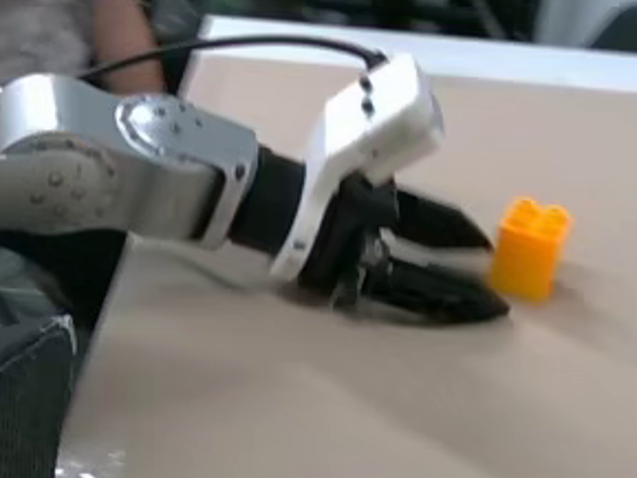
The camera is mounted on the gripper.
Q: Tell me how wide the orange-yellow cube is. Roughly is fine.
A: Measured across, the orange-yellow cube comes to 29 mm.
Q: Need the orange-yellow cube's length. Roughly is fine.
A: Tip to tip, the orange-yellow cube measures about 46 mm.
